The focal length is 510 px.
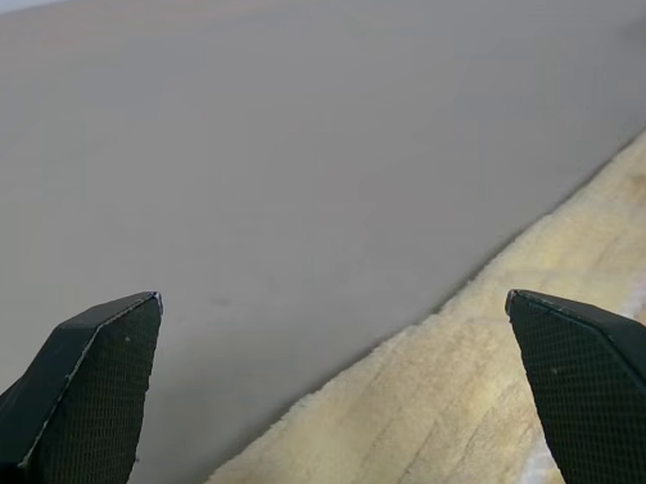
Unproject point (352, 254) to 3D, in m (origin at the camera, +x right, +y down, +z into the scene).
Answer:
(0.013, 0.006, 0.236)

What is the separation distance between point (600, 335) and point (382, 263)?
0.506ft

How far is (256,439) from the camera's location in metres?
0.17

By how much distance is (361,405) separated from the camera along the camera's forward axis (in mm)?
165

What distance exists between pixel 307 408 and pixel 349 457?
0.02m

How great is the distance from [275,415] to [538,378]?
0.341 feet

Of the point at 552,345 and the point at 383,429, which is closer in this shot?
the point at 552,345

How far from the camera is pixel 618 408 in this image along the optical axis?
2.80 inches

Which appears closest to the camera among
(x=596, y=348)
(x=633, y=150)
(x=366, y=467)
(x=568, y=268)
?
(x=596, y=348)

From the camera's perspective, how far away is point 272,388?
0.18 metres

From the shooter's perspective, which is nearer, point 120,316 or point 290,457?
point 120,316

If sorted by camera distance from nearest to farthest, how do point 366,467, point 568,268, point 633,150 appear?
point 366,467
point 568,268
point 633,150

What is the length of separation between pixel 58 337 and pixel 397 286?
164 millimetres

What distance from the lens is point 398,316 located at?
8.13 inches

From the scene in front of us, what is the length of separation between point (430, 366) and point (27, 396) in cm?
13.8

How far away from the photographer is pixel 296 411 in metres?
0.17

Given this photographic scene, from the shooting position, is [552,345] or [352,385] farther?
[352,385]

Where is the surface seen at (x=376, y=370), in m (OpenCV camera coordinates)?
(0.018, 0.044, 0.173)

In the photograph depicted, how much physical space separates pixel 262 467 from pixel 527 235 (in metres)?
0.15

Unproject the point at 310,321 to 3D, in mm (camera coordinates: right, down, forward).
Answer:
(-5, 32, 205)

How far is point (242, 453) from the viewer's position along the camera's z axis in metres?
0.16

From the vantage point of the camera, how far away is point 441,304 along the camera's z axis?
0.21 meters

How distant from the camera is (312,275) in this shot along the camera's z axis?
8.91 inches
